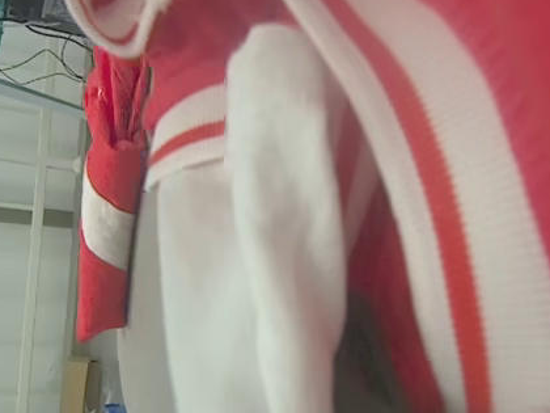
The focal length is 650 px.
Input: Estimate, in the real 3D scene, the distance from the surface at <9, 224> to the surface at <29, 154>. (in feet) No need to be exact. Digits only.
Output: 1
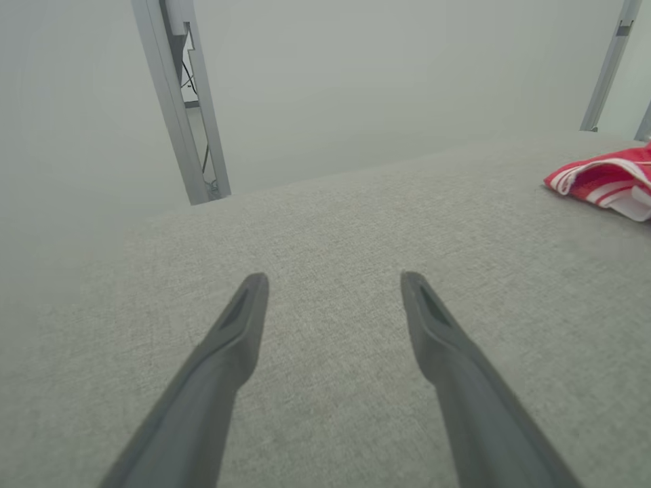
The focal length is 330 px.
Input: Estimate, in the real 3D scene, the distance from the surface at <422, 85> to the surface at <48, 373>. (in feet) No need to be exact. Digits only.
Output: 2
